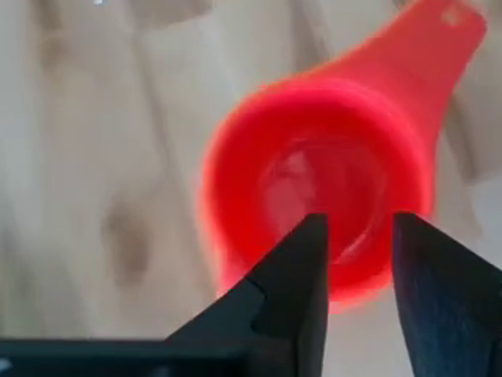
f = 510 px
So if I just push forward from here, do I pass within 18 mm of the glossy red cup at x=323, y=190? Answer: no
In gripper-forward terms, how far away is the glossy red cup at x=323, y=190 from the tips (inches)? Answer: roughly 3.9 in
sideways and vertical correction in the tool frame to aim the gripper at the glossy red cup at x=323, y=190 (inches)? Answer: 0.3 in left, 1.3 in down
